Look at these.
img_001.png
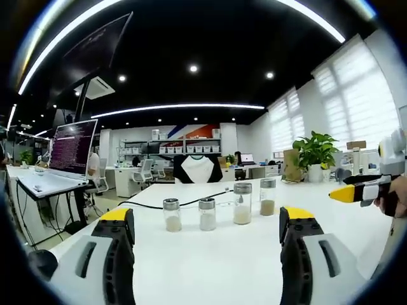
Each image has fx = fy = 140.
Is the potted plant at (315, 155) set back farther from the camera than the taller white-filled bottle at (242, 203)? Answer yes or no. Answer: yes
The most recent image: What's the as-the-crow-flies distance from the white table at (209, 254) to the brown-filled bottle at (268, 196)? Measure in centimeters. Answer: 26.4 centimeters
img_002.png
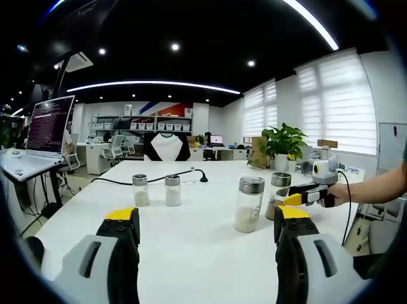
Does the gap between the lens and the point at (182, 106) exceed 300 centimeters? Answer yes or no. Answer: yes
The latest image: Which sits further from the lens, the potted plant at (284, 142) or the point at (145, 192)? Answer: the potted plant at (284, 142)
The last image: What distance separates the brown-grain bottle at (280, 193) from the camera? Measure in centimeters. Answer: 27.3 centimeters
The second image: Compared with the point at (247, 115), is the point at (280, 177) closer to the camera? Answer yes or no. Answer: yes
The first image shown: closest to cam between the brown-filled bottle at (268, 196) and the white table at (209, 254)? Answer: the white table
